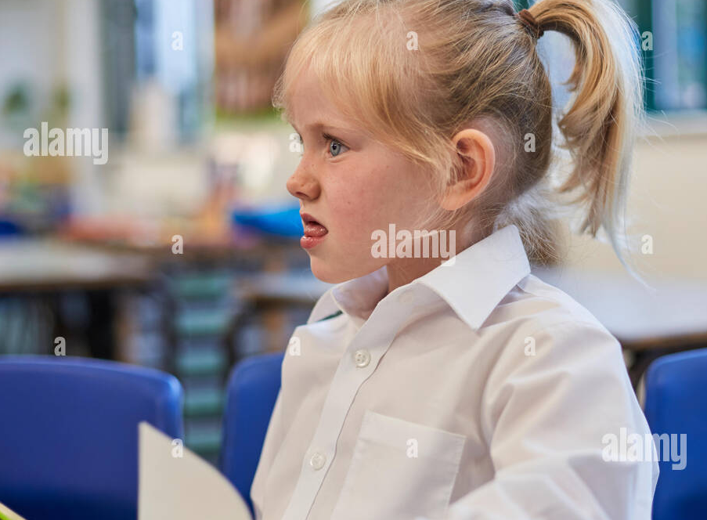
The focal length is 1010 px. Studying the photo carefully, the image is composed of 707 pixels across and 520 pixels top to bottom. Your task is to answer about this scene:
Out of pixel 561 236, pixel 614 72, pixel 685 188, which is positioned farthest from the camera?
pixel 685 188

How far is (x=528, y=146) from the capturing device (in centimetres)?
96

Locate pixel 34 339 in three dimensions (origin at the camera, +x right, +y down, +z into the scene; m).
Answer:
(-1.67, 0.42, 5.39)

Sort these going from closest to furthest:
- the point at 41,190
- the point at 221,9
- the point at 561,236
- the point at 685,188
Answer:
1. the point at 561,236
2. the point at 685,188
3. the point at 221,9
4. the point at 41,190

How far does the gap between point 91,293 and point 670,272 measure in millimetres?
1890

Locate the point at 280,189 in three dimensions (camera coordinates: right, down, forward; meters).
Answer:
(-0.33, -0.32, 4.62)

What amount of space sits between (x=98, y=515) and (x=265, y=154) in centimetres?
354

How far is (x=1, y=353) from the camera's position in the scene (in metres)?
5.46

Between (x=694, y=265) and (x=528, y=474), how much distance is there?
83.9 inches

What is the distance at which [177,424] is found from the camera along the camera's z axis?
1.17m

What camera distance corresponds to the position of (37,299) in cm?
416

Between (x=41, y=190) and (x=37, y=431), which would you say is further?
(x=41, y=190)

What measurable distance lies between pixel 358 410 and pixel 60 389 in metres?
0.48

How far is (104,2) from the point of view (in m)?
8.16

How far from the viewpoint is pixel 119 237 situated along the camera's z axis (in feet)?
12.4

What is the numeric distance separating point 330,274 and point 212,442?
216cm

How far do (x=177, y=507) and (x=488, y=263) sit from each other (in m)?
0.36

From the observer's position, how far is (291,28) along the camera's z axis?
4856 millimetres

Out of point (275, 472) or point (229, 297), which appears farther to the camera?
point (229, 297)

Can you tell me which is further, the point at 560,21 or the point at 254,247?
the point at 254,247

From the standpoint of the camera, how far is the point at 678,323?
1.60m

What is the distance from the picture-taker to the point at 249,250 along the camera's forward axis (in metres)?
3.05

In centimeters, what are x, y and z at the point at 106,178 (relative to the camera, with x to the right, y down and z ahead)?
(-193, -63, 801)
